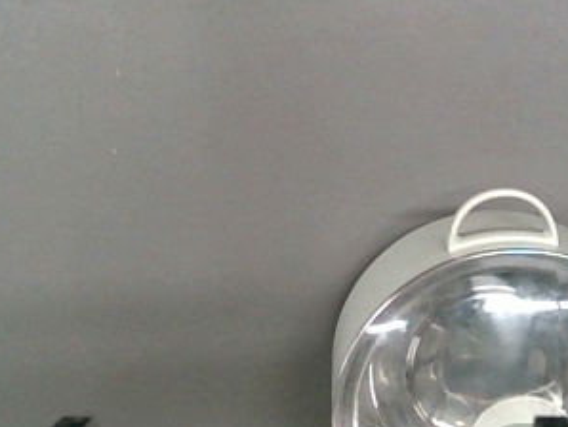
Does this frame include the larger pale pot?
yes
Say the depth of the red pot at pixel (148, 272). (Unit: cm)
not in the image
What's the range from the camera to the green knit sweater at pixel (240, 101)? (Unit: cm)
green knit sweater not found
